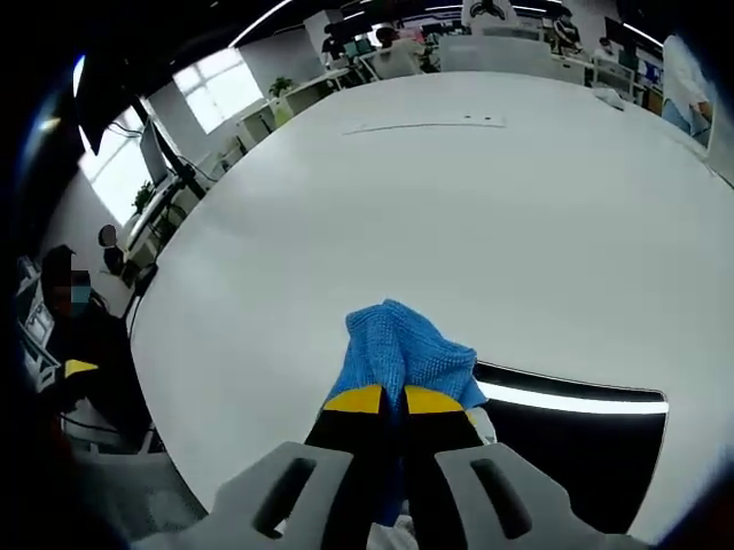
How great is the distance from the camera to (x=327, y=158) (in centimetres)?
36.1

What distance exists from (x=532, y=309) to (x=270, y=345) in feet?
0.675

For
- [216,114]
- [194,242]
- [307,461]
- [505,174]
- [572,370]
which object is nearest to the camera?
[307,461]

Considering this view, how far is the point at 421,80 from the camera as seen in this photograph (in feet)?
1.978

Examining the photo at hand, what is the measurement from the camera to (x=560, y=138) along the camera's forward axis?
0.784 ft

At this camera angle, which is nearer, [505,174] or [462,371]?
[462,371]

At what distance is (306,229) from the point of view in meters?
0.258

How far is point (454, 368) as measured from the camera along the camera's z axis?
109mm

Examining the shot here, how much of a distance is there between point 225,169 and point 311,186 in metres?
4.547

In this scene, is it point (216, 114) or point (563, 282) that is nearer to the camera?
point (563, 282)

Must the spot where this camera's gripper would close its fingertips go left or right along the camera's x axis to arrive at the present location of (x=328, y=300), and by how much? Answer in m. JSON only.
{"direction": "left", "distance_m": 0.053}

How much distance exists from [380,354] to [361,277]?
0.300 feet

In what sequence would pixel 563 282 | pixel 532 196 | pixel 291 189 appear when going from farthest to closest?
pixel 291 189 → pixel 532 196 → pixel 563 282

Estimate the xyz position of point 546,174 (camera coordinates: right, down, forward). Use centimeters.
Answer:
(18.6, -11.7, 20.3)

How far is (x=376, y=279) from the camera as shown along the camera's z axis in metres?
0.191

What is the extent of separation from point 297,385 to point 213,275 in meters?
0.224

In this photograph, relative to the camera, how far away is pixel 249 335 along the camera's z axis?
0.199m

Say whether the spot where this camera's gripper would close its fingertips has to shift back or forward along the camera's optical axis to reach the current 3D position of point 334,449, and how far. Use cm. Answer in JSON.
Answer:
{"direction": "back", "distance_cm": 6.8}

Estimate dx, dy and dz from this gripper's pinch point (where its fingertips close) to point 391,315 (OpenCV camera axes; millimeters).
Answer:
(-5, -36, 3)

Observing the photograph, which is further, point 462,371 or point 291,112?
point 291,112

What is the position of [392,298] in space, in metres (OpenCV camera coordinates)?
(0.010, 0.014, 0.177)

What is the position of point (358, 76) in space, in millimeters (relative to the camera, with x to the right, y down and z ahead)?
(-312, -2985, 2590)

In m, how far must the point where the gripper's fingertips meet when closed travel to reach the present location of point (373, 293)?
0.074

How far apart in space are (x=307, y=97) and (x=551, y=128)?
3.760 m

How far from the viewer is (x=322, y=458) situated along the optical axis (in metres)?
0.053

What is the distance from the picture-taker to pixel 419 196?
234 mm

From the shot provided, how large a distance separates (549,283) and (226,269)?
0.351m
